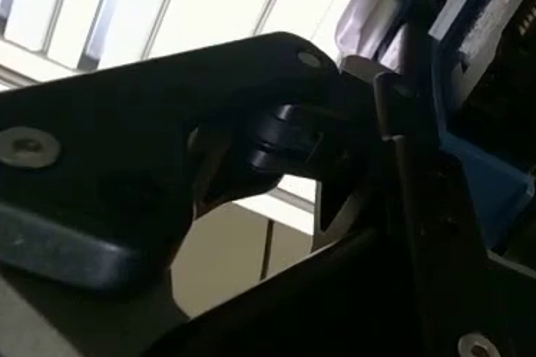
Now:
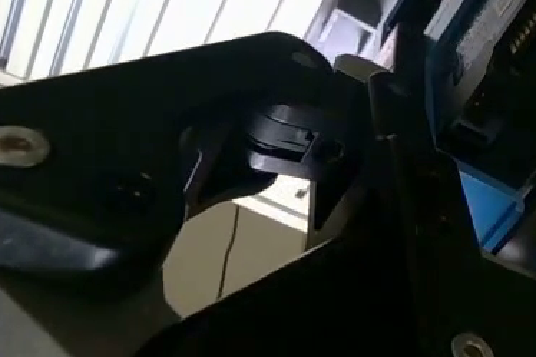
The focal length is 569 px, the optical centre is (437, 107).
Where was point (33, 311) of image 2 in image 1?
on the gripper
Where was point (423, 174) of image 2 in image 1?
on the gripper
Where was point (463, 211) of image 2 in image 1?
on the gripper
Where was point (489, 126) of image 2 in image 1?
moved
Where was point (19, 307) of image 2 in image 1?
on the gripper
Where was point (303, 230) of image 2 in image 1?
hidden
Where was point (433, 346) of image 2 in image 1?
on the gripper
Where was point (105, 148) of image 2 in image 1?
on the gripper
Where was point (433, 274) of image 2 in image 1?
on the gripper
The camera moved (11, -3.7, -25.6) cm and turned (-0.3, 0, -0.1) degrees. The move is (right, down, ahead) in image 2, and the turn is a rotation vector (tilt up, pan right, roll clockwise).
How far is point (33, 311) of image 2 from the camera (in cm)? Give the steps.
Match in image 1: it moves with the camera, so can't triangulate
Depth by eye ≈ 5.8 cm
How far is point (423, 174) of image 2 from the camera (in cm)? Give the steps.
Match in image 1: it moves with the camera, so can't triangulate
Depth by eye ≈ 9.0 cm
